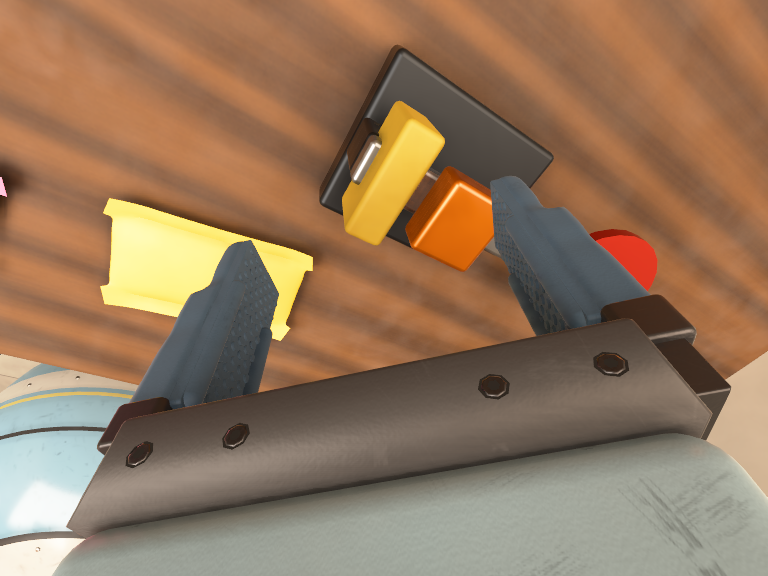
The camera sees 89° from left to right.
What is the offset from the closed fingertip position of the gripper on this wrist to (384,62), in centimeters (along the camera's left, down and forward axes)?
(-0.3, -11.0, 6.7)

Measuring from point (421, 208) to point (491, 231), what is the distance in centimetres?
3.6

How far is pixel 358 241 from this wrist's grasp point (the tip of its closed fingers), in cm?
14.1

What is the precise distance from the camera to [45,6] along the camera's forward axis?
191mm

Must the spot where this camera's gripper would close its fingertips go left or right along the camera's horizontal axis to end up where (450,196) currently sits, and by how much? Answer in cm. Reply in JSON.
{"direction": "right", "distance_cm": 3.3}

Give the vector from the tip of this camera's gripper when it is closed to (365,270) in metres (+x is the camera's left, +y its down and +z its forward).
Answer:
(0.012, 0.004, 0.156)

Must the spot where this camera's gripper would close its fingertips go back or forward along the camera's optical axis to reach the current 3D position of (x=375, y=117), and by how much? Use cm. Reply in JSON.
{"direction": "forward", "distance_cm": 6.5}

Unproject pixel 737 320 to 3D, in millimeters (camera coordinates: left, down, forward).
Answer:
(-369, 34, 404)

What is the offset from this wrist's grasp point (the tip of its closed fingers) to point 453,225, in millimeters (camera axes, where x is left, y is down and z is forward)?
(-36, -11, 30)

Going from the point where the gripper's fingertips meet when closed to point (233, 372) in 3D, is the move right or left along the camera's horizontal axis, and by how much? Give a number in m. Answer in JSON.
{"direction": "left", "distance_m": 0.041}

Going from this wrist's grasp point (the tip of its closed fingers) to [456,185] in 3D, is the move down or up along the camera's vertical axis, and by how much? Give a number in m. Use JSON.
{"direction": "up", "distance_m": 0.027}

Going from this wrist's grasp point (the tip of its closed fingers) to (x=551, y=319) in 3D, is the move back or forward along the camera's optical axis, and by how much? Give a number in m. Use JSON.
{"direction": "back", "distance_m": 0.051}

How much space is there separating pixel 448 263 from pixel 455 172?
44 millimetres

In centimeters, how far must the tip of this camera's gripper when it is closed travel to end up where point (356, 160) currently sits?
6.5

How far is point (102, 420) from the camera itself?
0.664 m

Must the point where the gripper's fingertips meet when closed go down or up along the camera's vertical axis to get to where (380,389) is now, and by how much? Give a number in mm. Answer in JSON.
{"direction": "down", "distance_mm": 35}

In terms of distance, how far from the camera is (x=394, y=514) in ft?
0.160

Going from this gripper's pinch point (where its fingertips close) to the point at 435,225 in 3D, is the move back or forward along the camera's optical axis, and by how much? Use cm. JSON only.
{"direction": "forward", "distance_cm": 2.8}

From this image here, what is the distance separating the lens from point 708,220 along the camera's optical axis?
1.054ft

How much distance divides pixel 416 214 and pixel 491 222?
3.7cm
